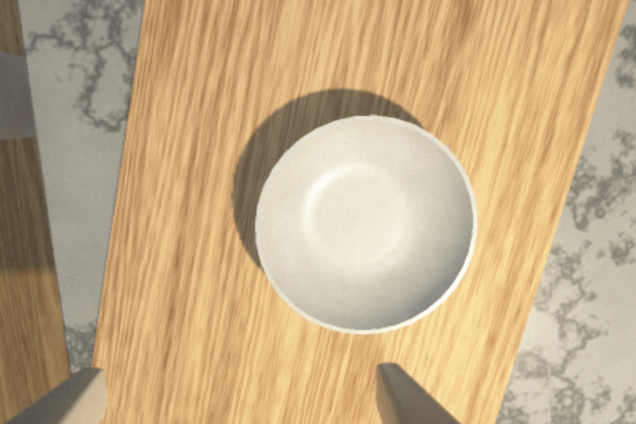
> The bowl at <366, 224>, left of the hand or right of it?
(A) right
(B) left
A
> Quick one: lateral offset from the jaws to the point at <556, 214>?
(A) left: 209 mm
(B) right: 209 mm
B
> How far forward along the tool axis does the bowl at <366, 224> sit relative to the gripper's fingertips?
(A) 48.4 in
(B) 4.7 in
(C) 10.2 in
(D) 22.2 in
C
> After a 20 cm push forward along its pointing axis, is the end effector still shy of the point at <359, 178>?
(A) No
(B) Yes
B
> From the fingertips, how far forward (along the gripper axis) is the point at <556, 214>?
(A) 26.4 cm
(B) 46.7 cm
A
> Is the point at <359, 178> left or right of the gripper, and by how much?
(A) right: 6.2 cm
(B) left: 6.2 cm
A
